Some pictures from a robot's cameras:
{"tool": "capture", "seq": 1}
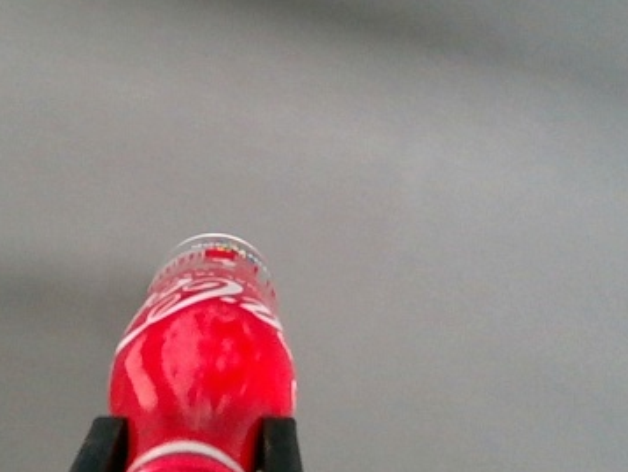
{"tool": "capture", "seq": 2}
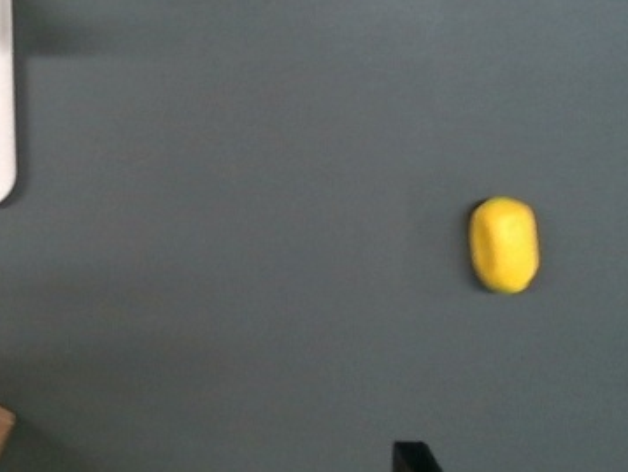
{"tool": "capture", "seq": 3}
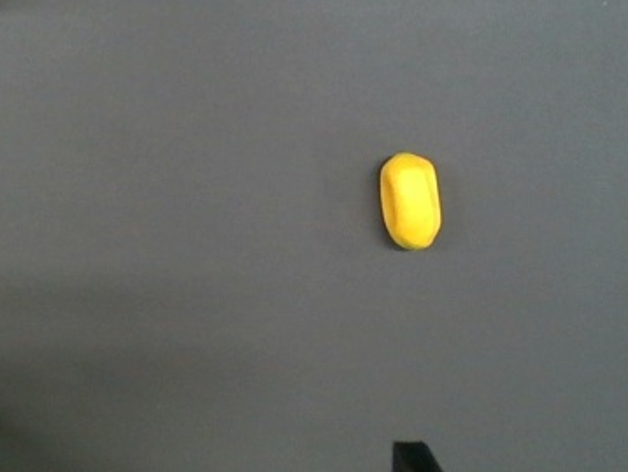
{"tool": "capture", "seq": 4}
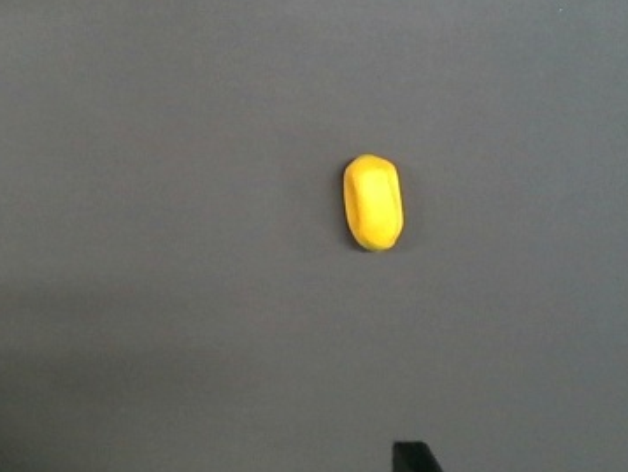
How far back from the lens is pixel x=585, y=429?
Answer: 684mm
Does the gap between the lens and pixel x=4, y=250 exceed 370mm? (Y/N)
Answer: Y
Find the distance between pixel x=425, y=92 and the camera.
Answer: 593mm
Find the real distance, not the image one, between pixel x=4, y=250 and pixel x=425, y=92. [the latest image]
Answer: 395mm
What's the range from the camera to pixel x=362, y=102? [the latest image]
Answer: 588mm
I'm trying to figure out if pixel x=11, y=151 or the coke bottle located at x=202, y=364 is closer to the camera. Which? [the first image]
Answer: the coke bottle located at x=202, y=364
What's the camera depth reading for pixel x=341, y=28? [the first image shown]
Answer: 627mm
